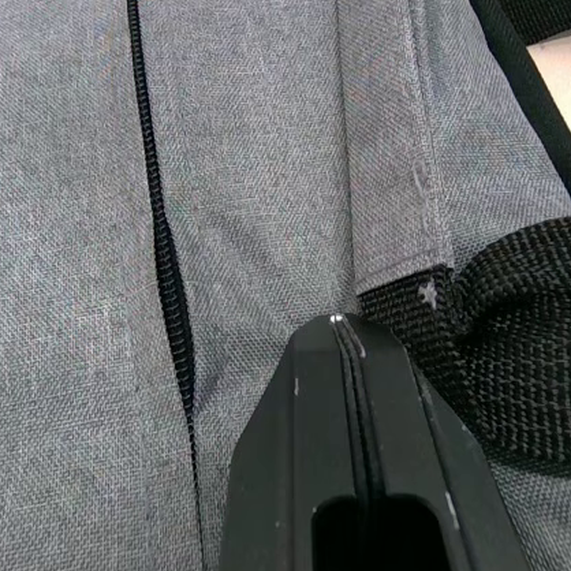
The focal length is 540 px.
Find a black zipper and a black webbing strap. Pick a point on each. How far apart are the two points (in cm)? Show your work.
Black zipper: pixel (171, 293), depth ≈ 10.0 cm
Black webbing strap: pixel (566, 344), depth ≈ 8.1 cm
Difference in the image plane ≈ 6.4 cm
Depth difference = 10.0 - 8.1 = 1.9 cm
Straight-line distance = √(difference in the image plane² + depth difference²) = √(6.4² + 1.9²) = 6.7 cm
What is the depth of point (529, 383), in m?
0.080
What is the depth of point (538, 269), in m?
0.085
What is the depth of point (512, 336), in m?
0.084
